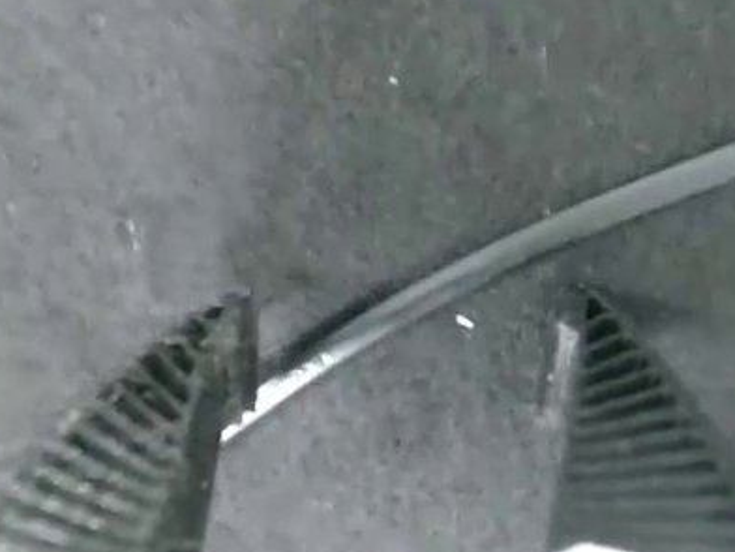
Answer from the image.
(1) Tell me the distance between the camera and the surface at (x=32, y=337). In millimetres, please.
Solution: 129 mm
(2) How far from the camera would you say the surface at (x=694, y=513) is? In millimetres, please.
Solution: 86 mm
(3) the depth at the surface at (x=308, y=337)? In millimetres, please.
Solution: 123 mm
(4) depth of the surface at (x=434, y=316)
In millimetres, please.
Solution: 119 mm
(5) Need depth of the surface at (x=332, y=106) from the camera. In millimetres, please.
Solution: 112 mm
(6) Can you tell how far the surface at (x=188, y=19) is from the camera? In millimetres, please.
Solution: 112 mm
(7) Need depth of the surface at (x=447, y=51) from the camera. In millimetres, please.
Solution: 108 mm
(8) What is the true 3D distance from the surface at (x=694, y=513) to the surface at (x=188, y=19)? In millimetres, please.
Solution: 85 mm
